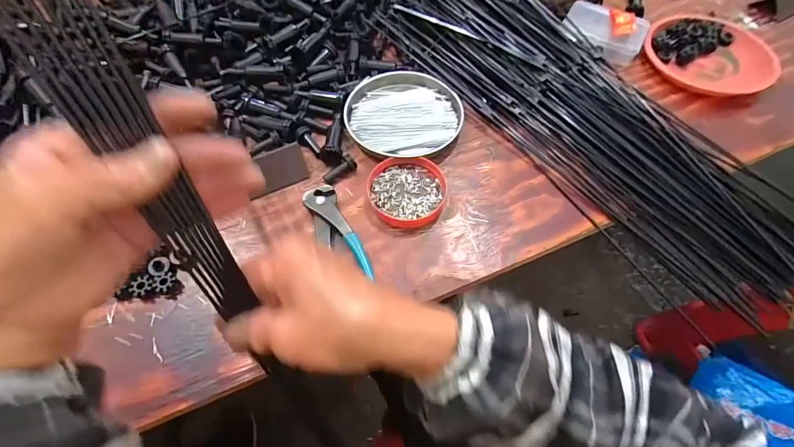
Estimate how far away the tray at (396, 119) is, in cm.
45.0
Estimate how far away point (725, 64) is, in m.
0.485
